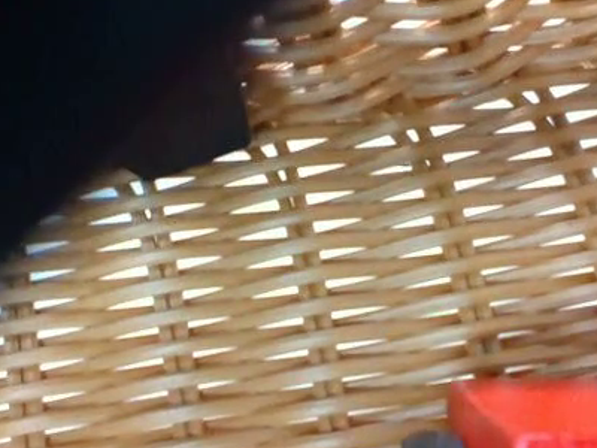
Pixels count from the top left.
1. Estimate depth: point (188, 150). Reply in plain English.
Depth: 16.4 cm.
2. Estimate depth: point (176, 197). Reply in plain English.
Depth: 16.9 cm.
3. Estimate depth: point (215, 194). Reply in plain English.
Depth: 16.9 cm.
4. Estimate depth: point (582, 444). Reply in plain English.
Depth: 8.3 cm.
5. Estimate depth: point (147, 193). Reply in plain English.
Depth: 17.0 cm.
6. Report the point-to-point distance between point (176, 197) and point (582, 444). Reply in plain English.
They're about 10.1 cm apart.
